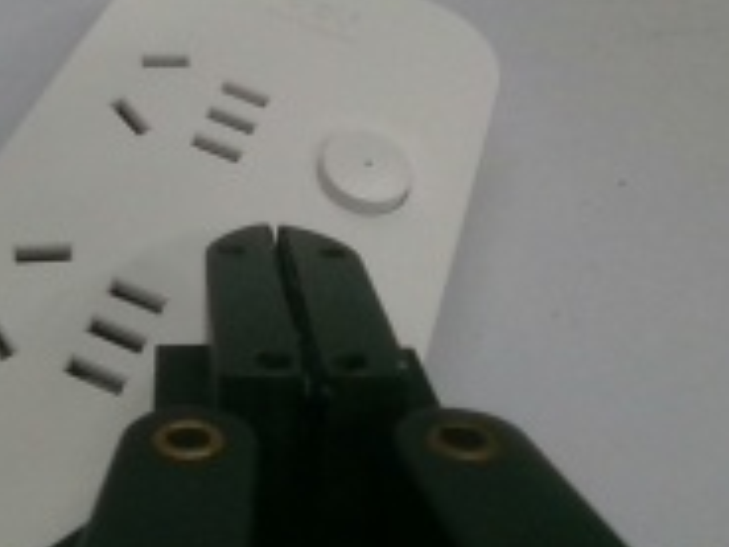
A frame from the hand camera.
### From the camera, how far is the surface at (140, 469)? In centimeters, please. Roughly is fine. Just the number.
7

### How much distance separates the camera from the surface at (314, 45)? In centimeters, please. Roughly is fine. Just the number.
15

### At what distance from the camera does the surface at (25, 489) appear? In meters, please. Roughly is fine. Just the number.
0.09

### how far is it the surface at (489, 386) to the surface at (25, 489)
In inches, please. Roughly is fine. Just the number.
3

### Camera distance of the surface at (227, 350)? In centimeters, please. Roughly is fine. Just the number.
8

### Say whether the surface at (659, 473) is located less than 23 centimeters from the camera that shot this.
yes

